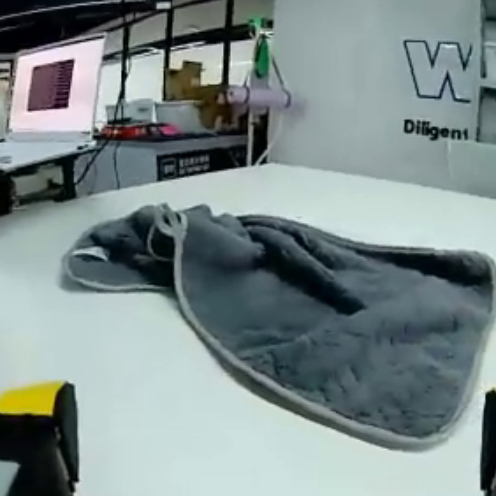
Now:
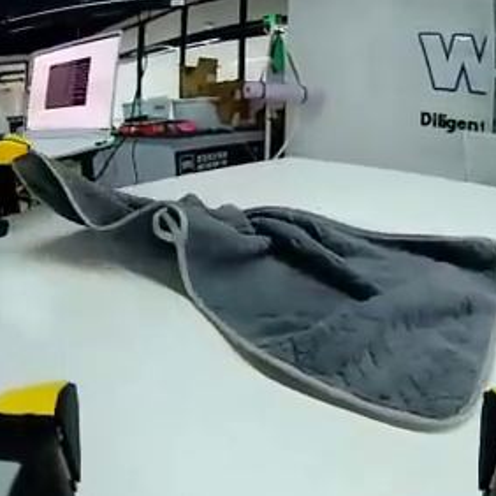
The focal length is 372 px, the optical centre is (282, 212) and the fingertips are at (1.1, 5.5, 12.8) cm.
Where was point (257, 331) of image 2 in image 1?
[240, 343]
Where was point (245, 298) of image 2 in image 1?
[231, 309]
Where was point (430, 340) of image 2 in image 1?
[414, 356]
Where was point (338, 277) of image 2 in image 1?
[325, 289]
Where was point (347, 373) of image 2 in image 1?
[328, 389]
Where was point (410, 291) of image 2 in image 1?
[397, 305]
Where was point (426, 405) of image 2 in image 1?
[406, 423]
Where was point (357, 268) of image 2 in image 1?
[345, 281]
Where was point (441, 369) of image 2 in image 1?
[424, 386]
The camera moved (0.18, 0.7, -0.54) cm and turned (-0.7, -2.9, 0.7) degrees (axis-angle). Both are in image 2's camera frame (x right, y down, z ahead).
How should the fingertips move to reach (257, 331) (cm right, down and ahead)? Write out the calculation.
Same point in image 1: (240, 343)
Lens distortion: small
With the camera's turn undone = (240, 343) rotated by (0.7, 2.9, -0.7) degrees = (261, 338)
Parallax in y = 338 - 331 = 7 px, too small to triangulate
Depth by eye: about 29.7 cm
Right of the camera: about -2.0 cm
Down from the camera: about 9.9 cm
Offset = (right, down, depth) - fingertips = (-2.0, 9.9, 29.7) - (1.1, 5.5, 12.8) = (-3.1, 4.4, 16.9) cm
Between the fingers? no
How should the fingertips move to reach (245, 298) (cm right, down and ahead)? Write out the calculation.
Same point in image 1: (231, 309)
Lens distortion: small
With the camera's turn undone = (231, 309) rotated by (0.7, 2.9, -0.7) degrees = (251, 304)
Parallax in x = 251 - 245 = 6 px, too small to triangulate
Depth by eye: about 34.7 cm
Right of the camera: about -3.5 cm
Down from the camera: about 8.2 cm
Offset = (right, down, depth) - fingertips = (-3.5, 8.2, 34.7) - (1.1, 5.5, 12.8) = (-4.6, 2.7, 21.9) cm
Between the fingers? no
